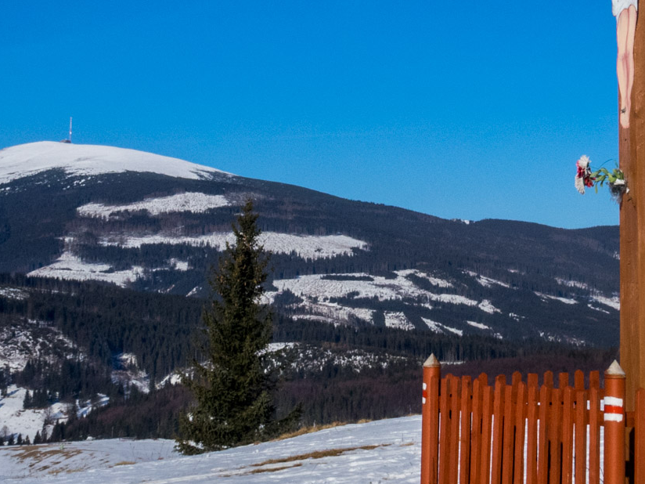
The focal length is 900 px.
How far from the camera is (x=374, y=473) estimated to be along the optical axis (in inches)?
640

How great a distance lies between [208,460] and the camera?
2404 centimetres

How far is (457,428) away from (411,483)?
7.33 metres

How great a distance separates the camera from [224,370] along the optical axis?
3783 cm

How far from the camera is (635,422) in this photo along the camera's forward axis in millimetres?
6258

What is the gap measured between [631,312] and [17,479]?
67.5 ft

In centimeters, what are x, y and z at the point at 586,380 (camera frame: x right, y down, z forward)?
(197, 103, 662)

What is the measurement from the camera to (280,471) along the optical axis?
18566 mm

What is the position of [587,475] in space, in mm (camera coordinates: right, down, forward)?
(1910, 1678, 6433)

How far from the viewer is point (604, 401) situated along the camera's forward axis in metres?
6.04

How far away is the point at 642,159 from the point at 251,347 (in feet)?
105

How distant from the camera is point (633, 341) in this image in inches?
262

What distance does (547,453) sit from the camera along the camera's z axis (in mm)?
6554

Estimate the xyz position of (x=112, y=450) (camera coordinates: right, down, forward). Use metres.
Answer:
(-17.78, 17.85, 81.99)

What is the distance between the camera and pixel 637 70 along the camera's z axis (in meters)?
6.87

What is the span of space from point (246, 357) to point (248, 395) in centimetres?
157

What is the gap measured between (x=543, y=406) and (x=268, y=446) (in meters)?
19.9

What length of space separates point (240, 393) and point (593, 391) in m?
32.2
